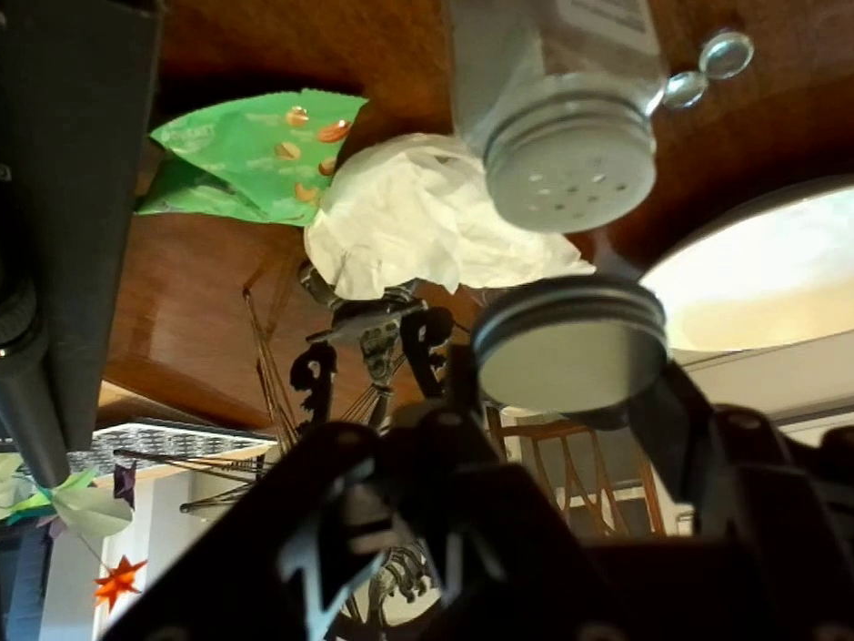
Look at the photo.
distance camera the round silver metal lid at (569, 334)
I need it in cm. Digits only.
13.7
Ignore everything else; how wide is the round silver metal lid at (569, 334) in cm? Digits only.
3.9
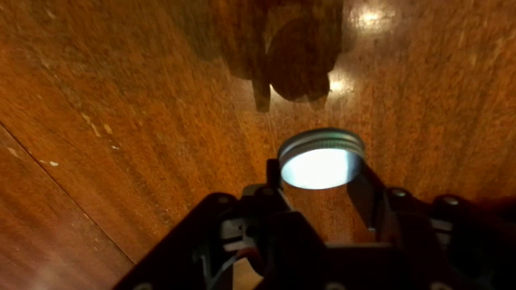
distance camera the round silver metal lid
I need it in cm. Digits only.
13.6
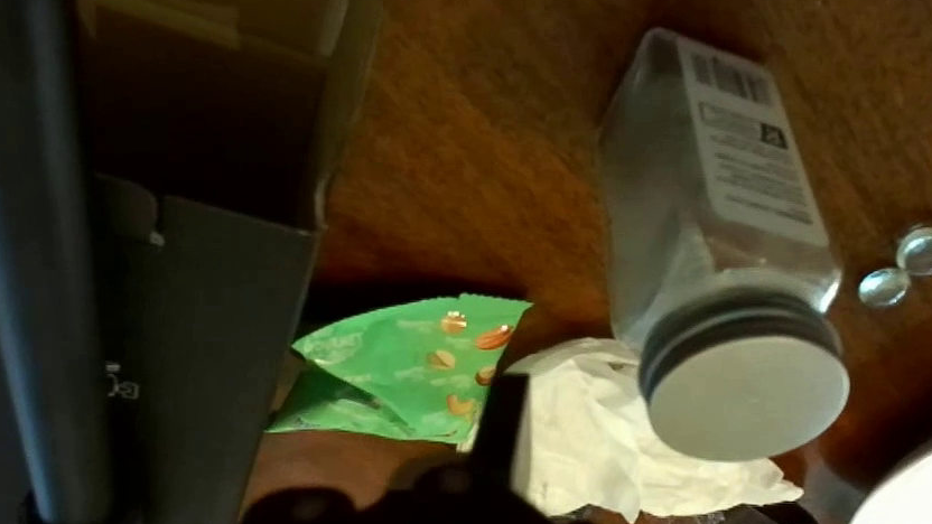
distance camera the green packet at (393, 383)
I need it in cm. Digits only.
29.7
